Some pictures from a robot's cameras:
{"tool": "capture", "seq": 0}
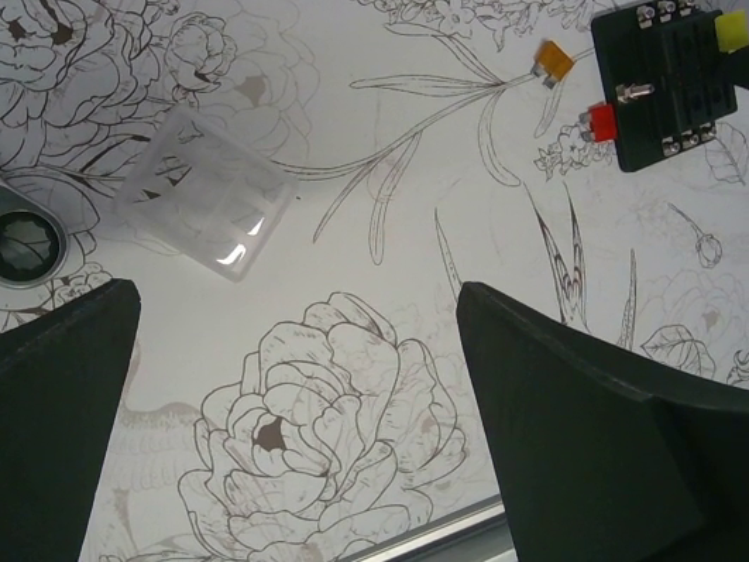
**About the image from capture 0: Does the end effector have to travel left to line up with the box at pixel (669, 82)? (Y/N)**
N

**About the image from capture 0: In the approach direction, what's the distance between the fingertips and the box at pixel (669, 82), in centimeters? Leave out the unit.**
15.7

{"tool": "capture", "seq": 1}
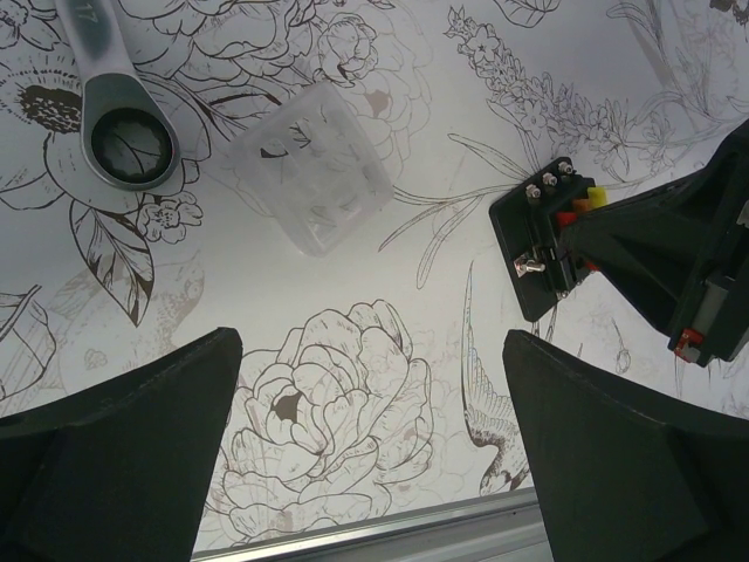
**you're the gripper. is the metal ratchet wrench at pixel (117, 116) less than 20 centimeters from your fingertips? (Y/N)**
Y

